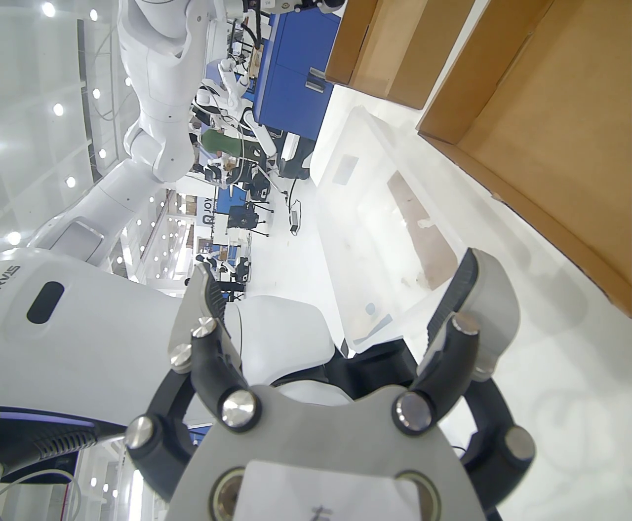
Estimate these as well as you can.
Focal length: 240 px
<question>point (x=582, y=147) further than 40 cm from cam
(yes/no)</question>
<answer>no</answer>
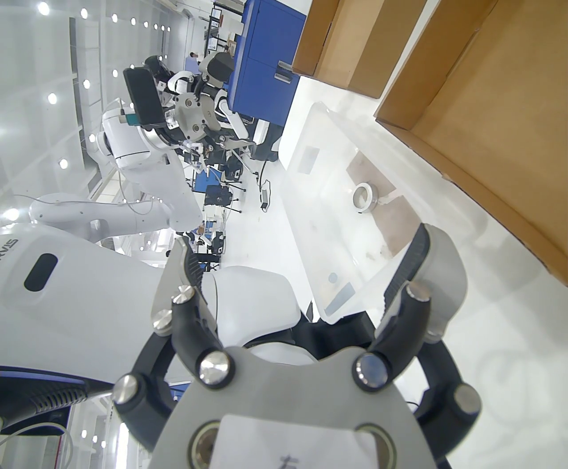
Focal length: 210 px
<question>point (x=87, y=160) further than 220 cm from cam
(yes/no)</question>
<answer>yes</answer>
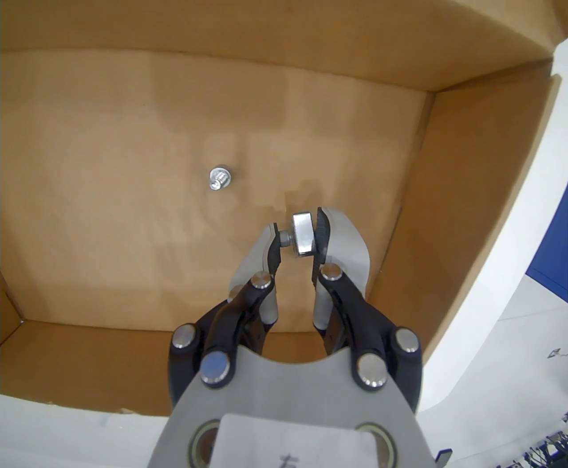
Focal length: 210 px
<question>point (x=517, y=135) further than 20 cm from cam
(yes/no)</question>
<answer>no</answer>
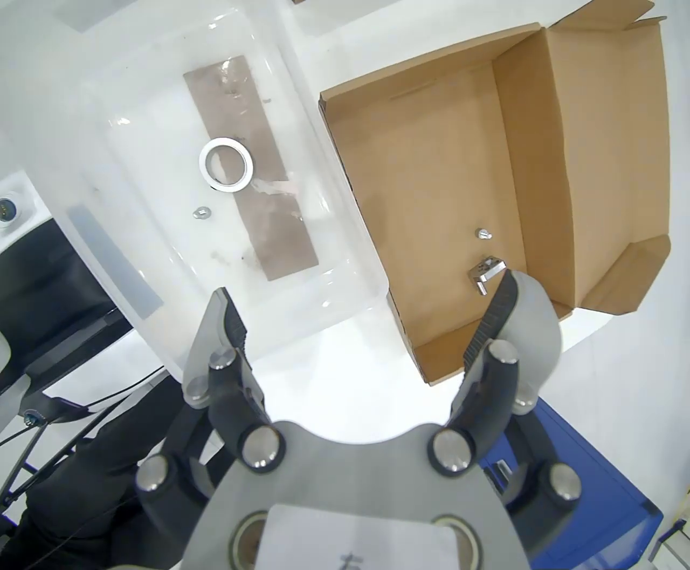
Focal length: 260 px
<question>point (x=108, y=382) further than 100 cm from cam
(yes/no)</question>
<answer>no</answer>
